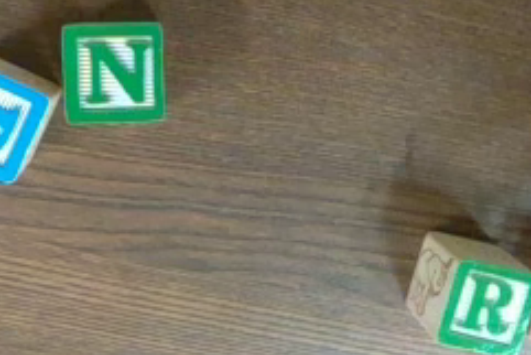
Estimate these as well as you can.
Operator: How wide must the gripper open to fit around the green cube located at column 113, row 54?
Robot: 3.0 centimetres.
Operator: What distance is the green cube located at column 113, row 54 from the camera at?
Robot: 21.6 centimetres.
